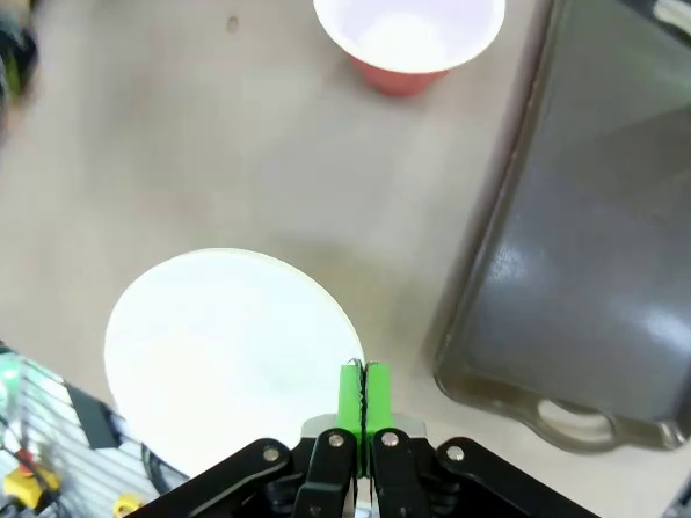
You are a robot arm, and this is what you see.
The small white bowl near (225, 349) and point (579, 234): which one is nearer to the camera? small white bowl near (225, 349)
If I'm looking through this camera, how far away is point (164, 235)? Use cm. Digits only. 31.5
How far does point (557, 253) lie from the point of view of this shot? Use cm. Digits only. 28.8
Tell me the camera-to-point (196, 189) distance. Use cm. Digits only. 30.8
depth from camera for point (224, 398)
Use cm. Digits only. 15.5
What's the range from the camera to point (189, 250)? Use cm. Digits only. 31.4
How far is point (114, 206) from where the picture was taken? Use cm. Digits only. 31.6
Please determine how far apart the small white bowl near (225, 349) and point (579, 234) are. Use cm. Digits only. 26.3
